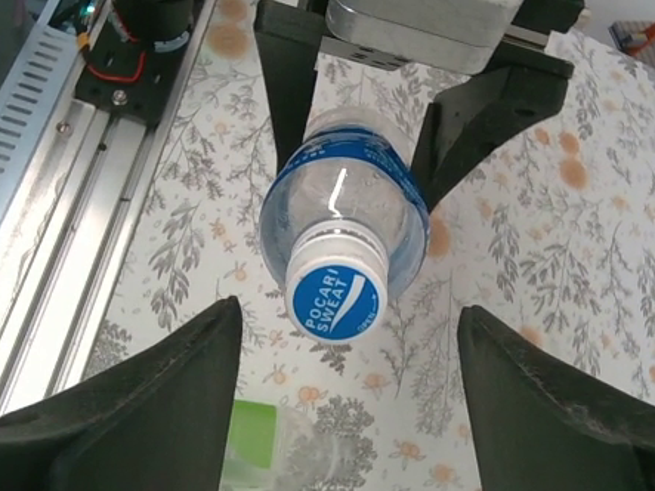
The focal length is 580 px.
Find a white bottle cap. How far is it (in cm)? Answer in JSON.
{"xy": [339, 266], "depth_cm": 16.1}
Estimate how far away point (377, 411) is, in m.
0.48
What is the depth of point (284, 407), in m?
0.45
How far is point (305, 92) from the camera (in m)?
0.22
